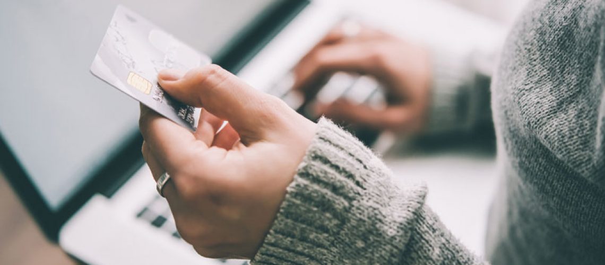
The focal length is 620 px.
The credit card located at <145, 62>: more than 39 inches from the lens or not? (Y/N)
N.

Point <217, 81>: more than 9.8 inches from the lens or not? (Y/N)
Y.

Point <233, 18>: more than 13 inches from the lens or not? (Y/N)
Y.

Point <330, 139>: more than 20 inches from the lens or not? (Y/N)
N.

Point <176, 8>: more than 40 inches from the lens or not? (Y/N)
N.

